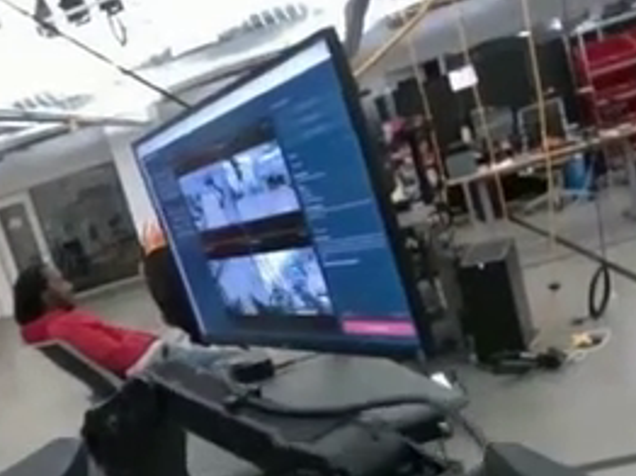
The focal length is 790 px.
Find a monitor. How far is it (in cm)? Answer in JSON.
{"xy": [270, 214], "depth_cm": 118.2}
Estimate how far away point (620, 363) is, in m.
3.758
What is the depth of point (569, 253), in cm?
567.9
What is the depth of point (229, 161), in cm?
123.1
